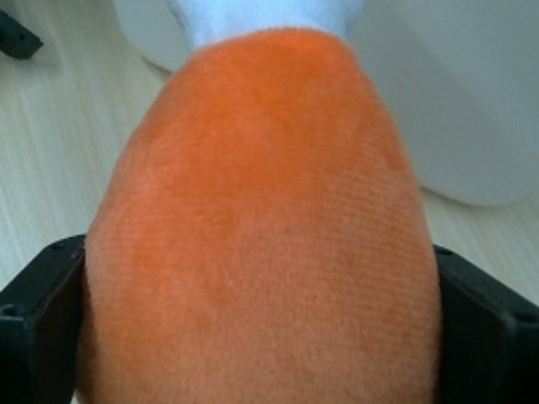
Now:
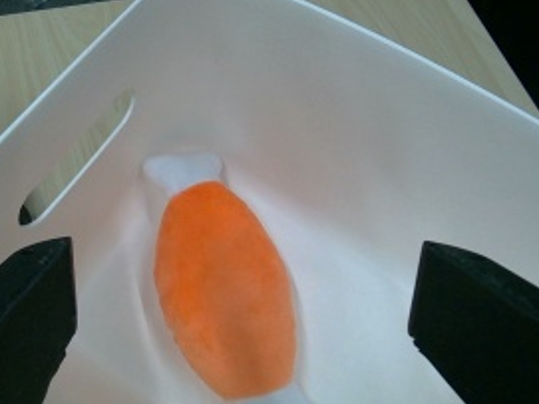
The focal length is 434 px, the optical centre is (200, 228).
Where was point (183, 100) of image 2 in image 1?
out of view
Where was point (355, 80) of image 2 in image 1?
out of view
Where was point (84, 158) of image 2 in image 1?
out of view
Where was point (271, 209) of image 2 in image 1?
out of view
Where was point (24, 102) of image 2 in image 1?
out of view
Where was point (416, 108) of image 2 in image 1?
out of view
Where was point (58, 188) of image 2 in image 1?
out of view
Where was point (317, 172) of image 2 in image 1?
out of view
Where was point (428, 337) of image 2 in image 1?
on the gripper
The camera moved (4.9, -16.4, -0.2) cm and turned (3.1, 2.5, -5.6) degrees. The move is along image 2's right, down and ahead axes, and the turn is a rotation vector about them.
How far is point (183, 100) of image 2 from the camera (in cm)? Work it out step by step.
Match in image 1: out of view, so can't triangulate
Estimated depth ≈ 26.1 cm
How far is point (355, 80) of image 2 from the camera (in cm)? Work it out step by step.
Match in image 1: out of view, so can't triangulate
Estimated depth ≈ 21.2 cm
